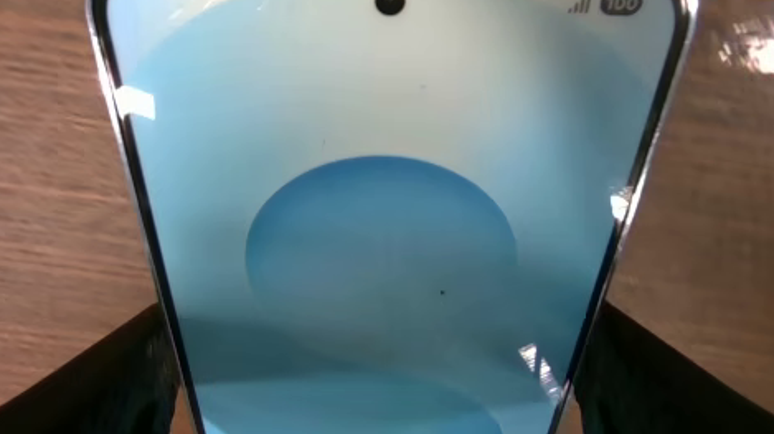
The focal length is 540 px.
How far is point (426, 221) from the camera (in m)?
0.08
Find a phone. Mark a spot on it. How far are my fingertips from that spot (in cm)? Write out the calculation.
Where the fingertips would meet: pixel (370, 331), depth ≈ 9.5 cm
Phone: pixel (387, 106), depth ≈ 6.9 cm
Forward = object depth - fingertip depth = 6.9 - 9.5 = -2.6 cm
Right of the fingertips ≈ 0.2 cm
Down from the fingertips ≈ -3.8 cm
Straight-line distance = √(forward² + right² + down²) = √((-2.6)² + 0.2² + (-3.8)²) = 4.6 cm
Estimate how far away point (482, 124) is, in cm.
7.0
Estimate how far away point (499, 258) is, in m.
0.08
